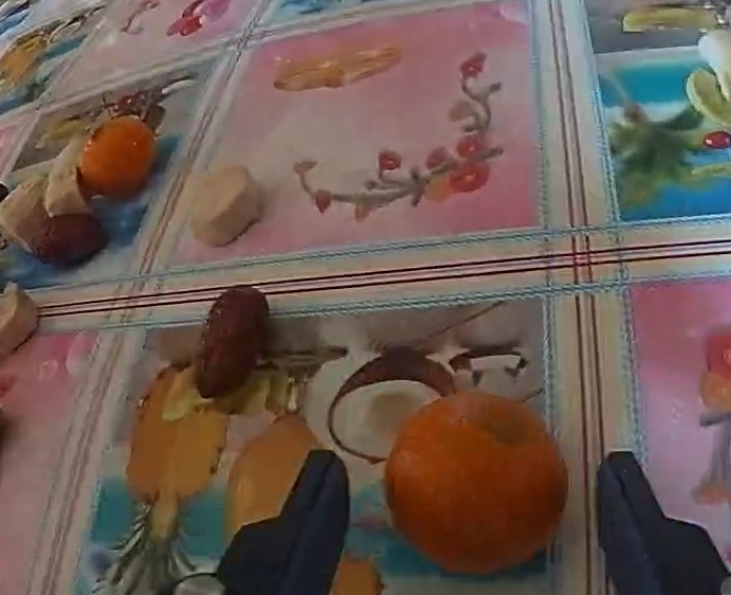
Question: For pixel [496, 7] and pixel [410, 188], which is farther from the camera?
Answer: pixel [496, 7]

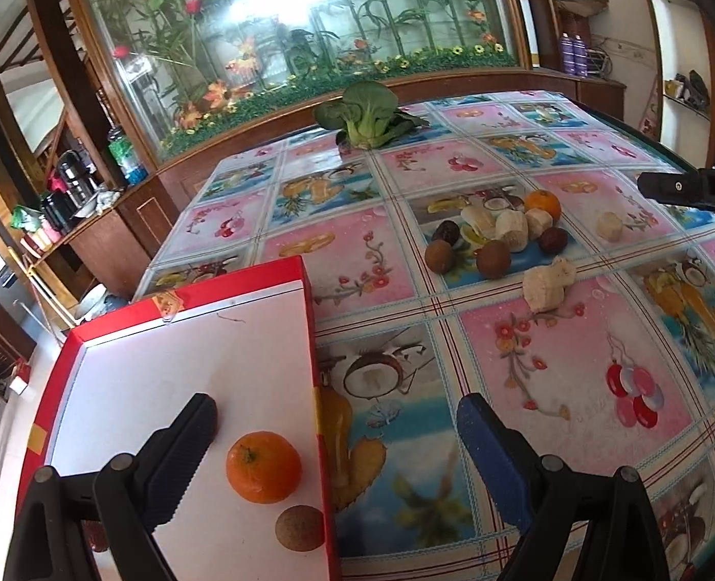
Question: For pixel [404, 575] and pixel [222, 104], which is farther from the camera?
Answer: pixel [222, 104]

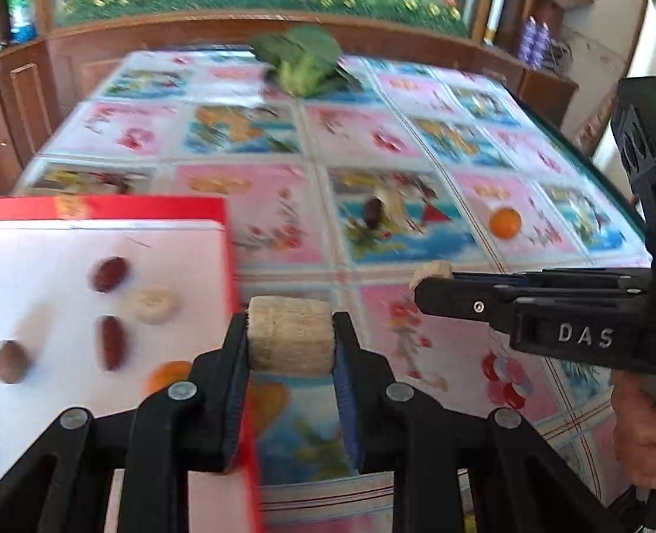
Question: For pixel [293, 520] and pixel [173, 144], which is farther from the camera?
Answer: pixel [173, 144]

